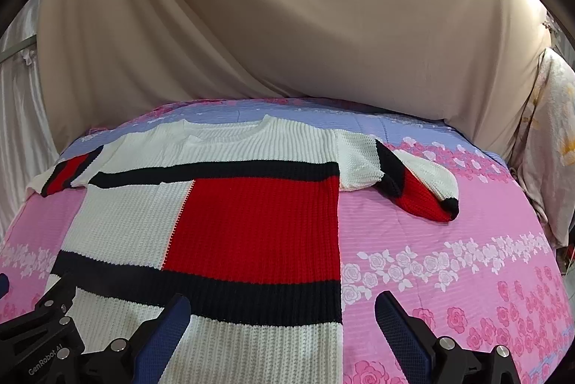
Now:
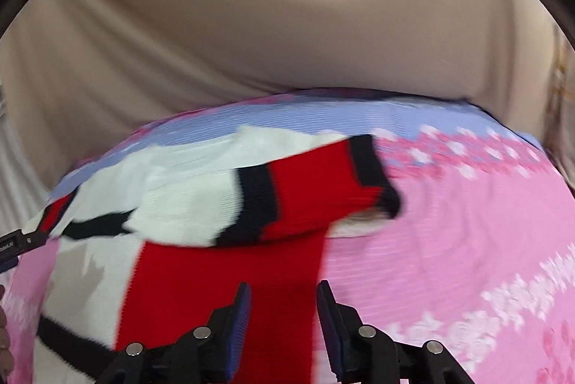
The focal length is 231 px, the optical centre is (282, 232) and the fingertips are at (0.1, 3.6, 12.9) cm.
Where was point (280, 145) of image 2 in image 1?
[298, 134]
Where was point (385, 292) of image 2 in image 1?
[377, 231]
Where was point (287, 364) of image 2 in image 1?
[321, 265]
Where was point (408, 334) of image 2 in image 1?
[395, 258]
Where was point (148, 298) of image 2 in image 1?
[198, 227]
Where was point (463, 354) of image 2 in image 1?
[435, 276]
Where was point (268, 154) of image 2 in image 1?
[289, 140]
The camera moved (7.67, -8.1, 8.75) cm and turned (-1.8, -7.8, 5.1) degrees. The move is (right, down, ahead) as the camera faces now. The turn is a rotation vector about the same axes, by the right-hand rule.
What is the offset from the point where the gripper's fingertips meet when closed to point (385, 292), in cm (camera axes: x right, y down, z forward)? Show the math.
In image 1: (377, 231)
Lens distortion: too large to triangulate
Depth by eye ~ 19.8 cm
Right of the camera ~ 9.7 cm
Down from the camera ~ 5.6 cm
Offset = (right, down, depth) - fingertips = (9.7, 5.6, 19.8) - (0.1, 3.6, 12.9) = (9.6, 2.0, 6.9) cm
If I closed now, would that point be between the fingertips? no
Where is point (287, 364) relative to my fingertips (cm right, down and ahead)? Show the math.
In image 1: (321, 265)
Lens distortion: too large to triangulate
Depth by eye ~ 16.5 cm
Right of the camera ~ 0.4 cm
Down from the camera ~ 10.6 cm
Offset = (right, down, depth) - fingertips = (0.4, 10.6, 16.5) - (0.1, 3.6, 12.9) = (0.3, 7.0, 3.6) cm
If I closed now, would that point be between the fingertips? no
